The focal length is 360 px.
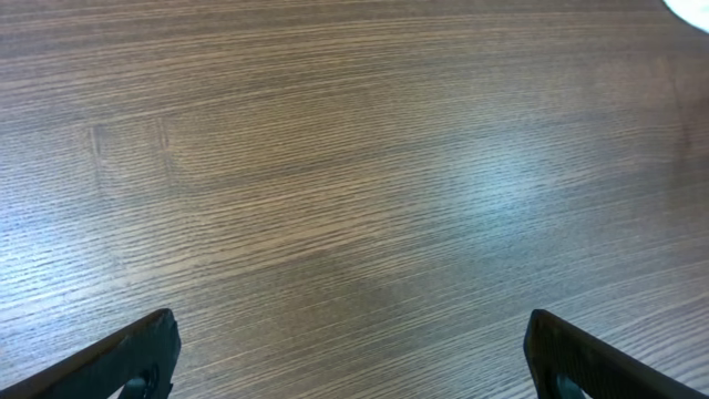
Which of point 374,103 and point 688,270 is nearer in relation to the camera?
point 374,103

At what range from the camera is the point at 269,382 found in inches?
8.27

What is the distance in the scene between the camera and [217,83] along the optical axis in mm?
225

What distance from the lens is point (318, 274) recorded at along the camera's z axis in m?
0.226

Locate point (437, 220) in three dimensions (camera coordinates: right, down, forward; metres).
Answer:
(0.058, 0.014, 0.253)

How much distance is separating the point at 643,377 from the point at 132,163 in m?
0.236

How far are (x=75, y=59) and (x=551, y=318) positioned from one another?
0.265 m

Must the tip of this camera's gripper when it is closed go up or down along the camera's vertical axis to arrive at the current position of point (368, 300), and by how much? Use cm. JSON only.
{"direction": "down", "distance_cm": 3.1}

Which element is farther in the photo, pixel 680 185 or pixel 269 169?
pixel 680 185

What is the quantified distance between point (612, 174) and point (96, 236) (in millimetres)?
379

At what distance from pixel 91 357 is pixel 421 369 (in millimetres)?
209

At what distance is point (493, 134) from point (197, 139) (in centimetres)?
21.1

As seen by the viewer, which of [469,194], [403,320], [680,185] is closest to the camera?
[403,320]

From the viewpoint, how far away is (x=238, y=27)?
23.4cm

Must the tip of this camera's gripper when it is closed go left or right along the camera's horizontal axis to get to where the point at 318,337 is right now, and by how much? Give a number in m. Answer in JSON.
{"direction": "left", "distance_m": 0.021}

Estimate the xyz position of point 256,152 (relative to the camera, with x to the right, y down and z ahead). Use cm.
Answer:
(-6.2, -3.0, 22.6)

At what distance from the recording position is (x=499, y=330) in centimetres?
25.5

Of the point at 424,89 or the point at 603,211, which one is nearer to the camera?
the point at 424,89

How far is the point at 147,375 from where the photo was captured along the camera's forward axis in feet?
0.269

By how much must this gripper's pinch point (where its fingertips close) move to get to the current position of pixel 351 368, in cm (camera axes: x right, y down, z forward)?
(-0.1, 7.1, 12.8)

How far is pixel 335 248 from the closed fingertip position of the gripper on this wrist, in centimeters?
13.6

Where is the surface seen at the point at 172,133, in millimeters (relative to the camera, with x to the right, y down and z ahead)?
(-109, -40, 214)

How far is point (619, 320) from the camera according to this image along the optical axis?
28.5 cm

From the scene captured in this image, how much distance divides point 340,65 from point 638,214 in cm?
28.0

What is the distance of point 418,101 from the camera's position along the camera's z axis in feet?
0.860

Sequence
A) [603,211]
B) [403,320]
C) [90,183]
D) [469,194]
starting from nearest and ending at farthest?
[90,183] < [403,320] < [469,194] < [603,211]

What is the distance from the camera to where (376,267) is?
0.237 m
